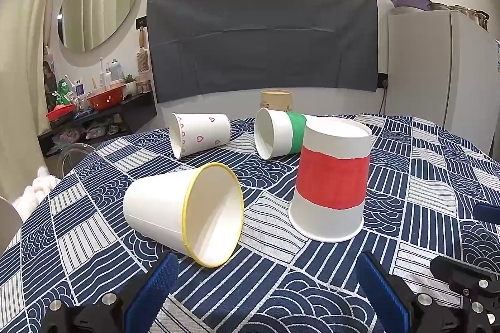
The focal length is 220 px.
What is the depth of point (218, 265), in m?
0.157
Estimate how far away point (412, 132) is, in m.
0.437
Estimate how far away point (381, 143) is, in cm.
37.2
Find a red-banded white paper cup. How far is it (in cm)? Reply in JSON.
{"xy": [327, 205], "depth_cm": 16.8}
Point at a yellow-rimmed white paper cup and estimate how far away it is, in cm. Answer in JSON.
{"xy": [184, 226], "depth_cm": 12.3}
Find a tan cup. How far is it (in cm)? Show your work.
Location: (275, 99)
Endpoints: (261, 98), (292, 101)
Size in pixels = √((292 − 261)² + (101 − 98)²) = 31 px
Physical size ≈ 5.0 cm
Distance = focal length × physical size ÷ size in pixels = 220 × 5.0 ÷ 31 = 35.5 cm
